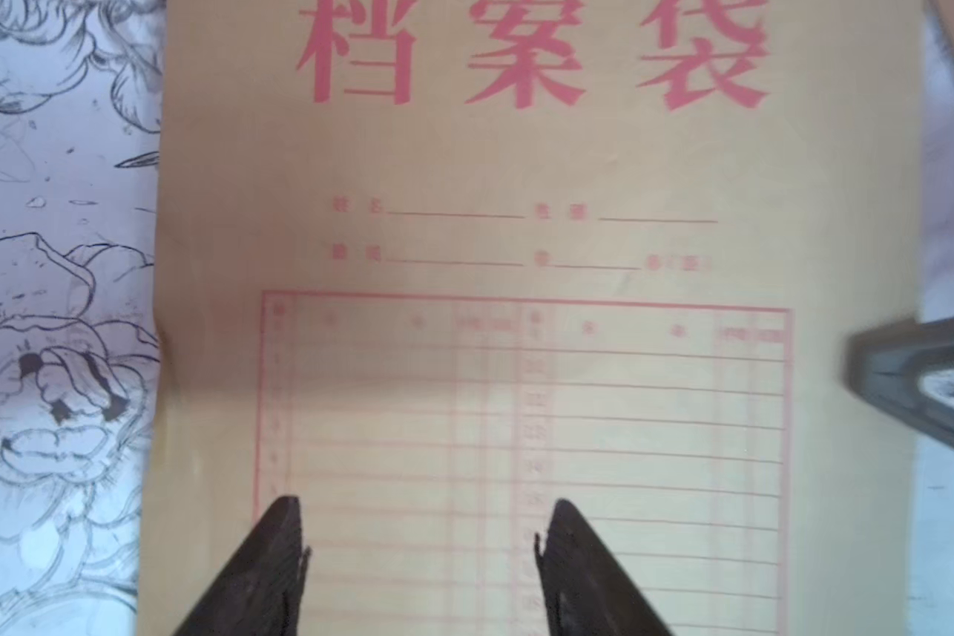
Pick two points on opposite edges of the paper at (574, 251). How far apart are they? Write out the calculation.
Actual size: about 25.0 cm
Opposite edges: (158, 241), (915, 260)
Size in pixels = sqrt((915 - 158)^2 + (260 - 241)^2) = 757 px
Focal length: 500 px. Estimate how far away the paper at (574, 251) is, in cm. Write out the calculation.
Depth = focal length * actual size / size in pixels = 500 * 25.0 / 757 = 16.5 cm
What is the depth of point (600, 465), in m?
0.153
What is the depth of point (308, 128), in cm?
17.9
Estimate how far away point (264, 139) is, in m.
0.177
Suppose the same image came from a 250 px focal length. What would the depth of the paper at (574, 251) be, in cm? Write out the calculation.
Depth = focal length * actual size / size in pixels = 250 * 25.0 / 757 = 8.3 cm
